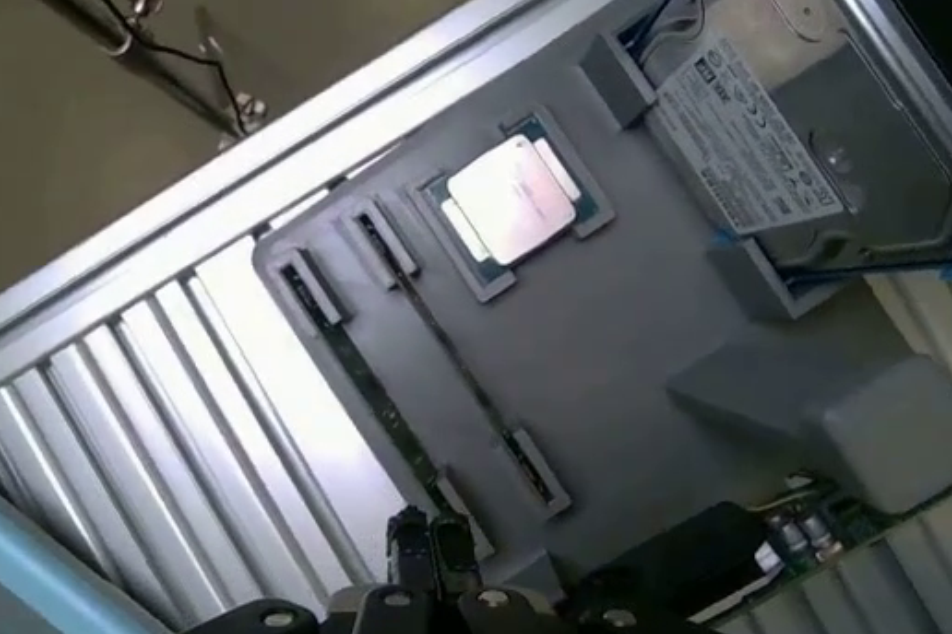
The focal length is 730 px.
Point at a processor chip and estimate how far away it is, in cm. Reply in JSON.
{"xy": [515, 201], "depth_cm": 28.7}
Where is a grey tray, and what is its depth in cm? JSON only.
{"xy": [648, 327], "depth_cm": 29.5}
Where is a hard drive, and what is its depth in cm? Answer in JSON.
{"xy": [786, 115], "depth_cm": 19.5}
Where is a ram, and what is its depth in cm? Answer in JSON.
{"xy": [375, 400], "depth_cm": 30.9}
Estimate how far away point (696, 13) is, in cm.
20.7
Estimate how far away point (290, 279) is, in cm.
28.8
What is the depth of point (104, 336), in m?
0.328
